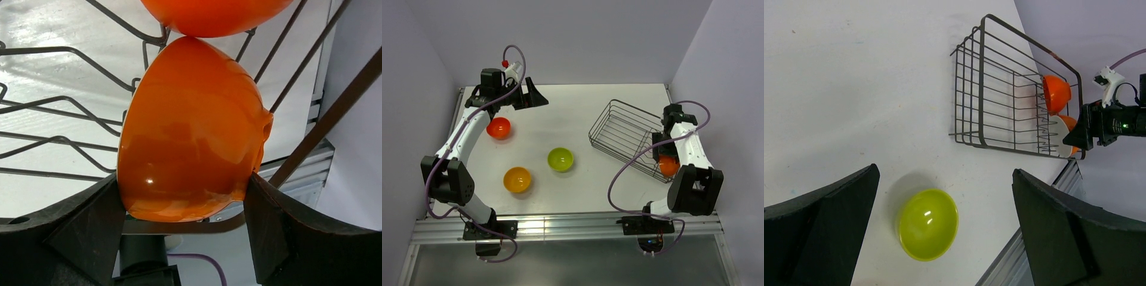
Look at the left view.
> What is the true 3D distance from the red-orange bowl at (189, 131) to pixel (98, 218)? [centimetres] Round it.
5
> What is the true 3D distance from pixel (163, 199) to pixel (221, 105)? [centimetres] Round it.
5
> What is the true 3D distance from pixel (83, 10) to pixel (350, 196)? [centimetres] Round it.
38
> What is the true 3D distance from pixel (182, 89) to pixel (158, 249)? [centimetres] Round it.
27
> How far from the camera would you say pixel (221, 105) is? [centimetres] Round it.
12
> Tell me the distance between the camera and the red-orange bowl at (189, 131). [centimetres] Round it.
11
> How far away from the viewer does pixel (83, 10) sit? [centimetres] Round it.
18
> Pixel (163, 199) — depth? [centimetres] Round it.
11
